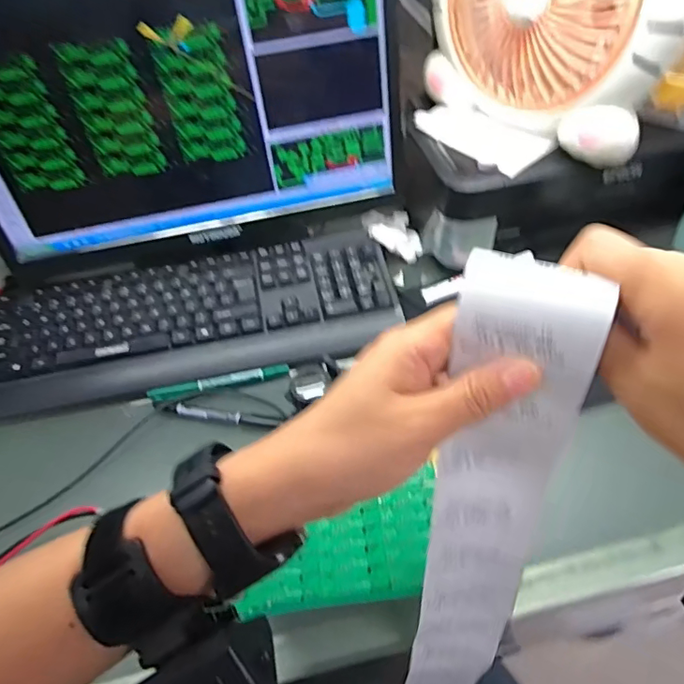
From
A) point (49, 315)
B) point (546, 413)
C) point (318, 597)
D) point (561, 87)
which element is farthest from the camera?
point (49, 315)

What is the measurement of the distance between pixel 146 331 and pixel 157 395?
78 millimetres

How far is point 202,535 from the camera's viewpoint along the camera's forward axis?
0.710 feet

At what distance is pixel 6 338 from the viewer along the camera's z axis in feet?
1.82

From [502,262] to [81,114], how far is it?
46.0cm

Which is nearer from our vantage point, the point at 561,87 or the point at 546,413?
the point at 546,413

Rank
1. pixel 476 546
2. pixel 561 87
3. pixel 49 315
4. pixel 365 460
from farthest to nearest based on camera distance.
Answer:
pixel 49 315
pixel 561 87
pixel 476 546
pixel 365 460

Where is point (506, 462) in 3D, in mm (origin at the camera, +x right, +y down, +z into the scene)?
(82, 60, 259)

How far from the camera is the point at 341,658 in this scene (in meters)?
0.37

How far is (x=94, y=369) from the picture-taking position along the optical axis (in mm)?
532

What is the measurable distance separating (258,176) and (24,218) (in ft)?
0.82

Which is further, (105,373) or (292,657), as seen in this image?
(105,373)

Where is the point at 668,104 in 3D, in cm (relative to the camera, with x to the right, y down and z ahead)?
(34.4, -25.0, 55.3)

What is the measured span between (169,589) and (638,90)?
53.1cm

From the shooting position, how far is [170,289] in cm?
58.3

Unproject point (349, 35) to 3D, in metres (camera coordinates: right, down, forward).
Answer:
(0.007, -0.287, 0.494)

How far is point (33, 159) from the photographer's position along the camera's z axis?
514 millimetres

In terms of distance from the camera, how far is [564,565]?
40.0cm

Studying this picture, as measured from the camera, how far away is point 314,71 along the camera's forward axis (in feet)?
2.75

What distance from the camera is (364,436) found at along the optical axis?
20.8 cm

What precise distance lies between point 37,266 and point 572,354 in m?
0.59

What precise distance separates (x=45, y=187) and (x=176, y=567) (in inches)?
18.33

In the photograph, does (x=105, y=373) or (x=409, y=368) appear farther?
(x=105, y=373)
